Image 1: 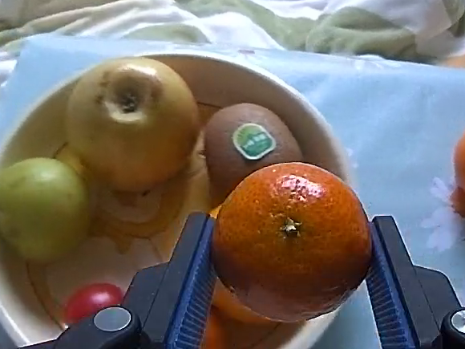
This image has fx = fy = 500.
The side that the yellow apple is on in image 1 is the left.
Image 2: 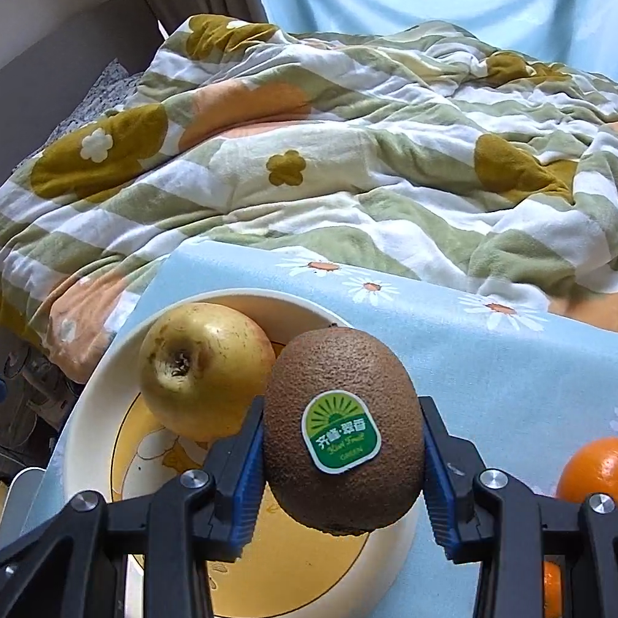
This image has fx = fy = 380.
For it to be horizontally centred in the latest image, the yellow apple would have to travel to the right.
